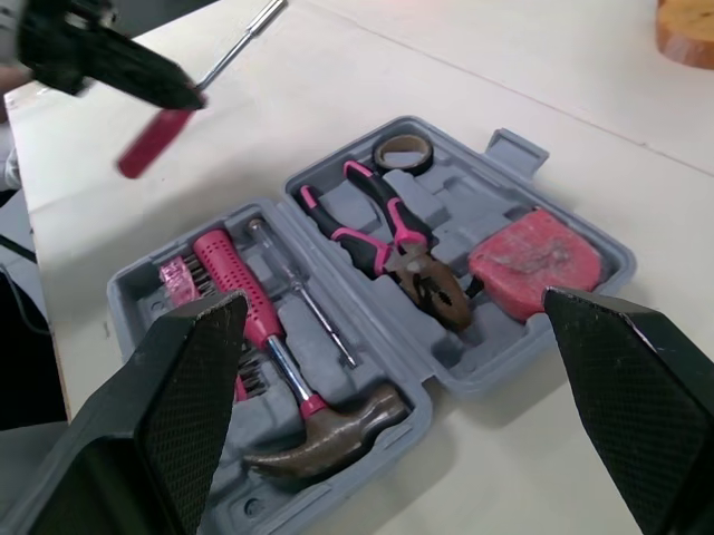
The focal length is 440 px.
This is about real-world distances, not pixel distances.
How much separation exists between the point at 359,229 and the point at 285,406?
0.398ft

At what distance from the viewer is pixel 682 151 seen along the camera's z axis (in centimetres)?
29.1

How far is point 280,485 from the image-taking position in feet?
0.62

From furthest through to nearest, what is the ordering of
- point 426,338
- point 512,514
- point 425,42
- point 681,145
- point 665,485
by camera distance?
point 425,42, point 681,145, point 426,338, point 512,514, point 665,485

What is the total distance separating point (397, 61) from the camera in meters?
0.44

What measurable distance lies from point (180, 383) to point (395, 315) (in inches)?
6.64

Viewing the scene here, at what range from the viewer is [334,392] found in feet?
0.68

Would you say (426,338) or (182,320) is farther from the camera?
(426,338)

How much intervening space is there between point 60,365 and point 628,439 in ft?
1.02

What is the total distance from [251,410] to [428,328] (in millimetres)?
95

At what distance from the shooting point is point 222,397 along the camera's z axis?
0.08 m

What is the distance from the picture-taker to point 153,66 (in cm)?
25.3

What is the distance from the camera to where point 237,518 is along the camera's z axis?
186 millimetres

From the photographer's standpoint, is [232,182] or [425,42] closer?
[232,182]

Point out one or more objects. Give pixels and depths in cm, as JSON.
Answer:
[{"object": "tape roll", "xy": [401, 147], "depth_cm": 32.5}, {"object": "slim driver", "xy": [308, 301], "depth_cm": 24.4}, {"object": "hammer", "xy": [268, 346], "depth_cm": 23.2}]

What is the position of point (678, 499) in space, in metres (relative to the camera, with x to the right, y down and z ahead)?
(0.045, 0.033, 0.061)

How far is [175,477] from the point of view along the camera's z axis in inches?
2.48

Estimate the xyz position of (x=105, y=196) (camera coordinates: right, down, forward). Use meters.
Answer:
(-0.226, -0.064, 0.382)
